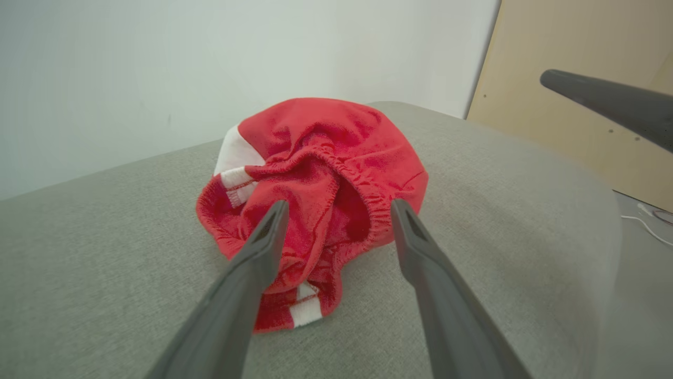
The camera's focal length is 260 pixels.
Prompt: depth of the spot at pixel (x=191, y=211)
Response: 224 mm, roughly.

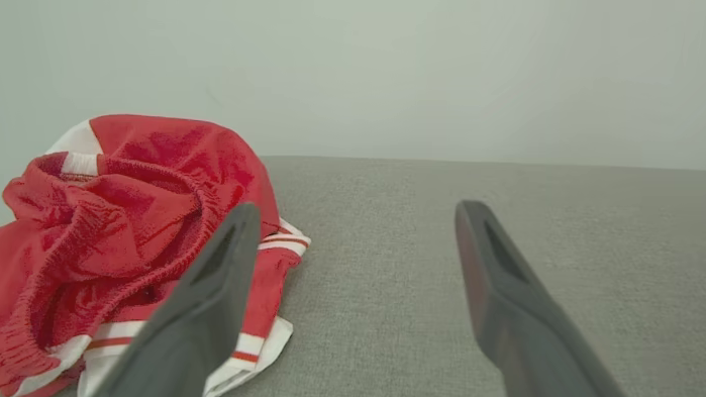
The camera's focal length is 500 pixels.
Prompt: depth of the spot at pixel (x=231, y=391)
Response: 248 mm, roughly.

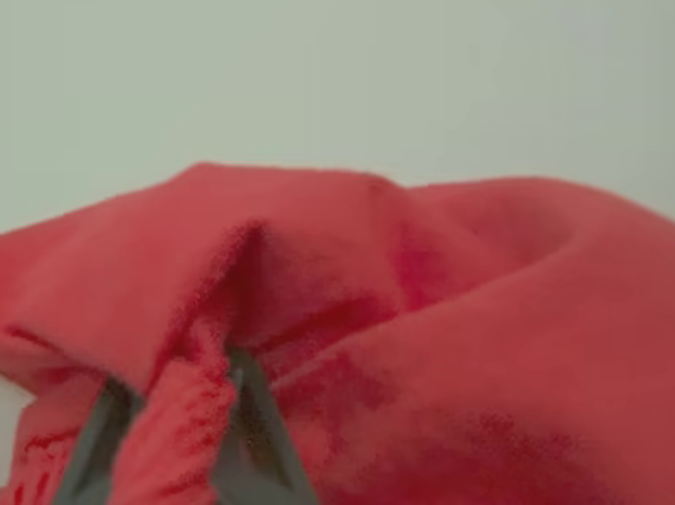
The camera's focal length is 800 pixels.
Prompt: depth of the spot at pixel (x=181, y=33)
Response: 451 mm, roughly.

